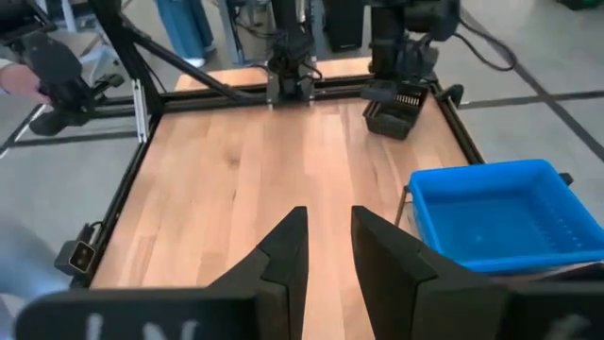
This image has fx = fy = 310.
**Question:** Is 50cm more than the distance from the fingertips to the blue basket at (504, 220)? Answer in JSON.
**Answer:** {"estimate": true}

